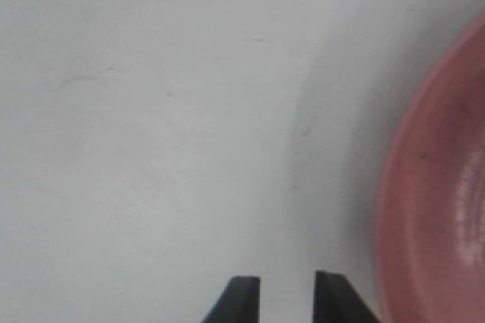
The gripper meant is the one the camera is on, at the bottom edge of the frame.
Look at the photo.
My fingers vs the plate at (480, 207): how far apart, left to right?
Right: 8.2 centimeters
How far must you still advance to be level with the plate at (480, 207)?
10.2 centimeters
